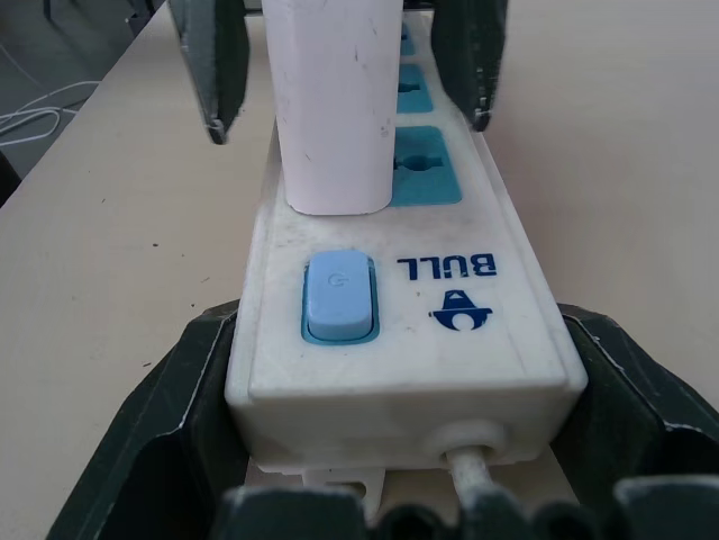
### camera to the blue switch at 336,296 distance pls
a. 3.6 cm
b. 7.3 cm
b

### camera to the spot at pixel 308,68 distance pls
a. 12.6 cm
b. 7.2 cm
b

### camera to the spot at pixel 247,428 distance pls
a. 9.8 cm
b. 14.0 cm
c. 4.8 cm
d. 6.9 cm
d

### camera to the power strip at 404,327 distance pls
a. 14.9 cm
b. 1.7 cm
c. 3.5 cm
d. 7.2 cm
d

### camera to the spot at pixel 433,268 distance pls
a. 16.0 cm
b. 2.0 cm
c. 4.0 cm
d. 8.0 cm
d

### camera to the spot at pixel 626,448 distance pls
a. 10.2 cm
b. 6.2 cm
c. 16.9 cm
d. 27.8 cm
b

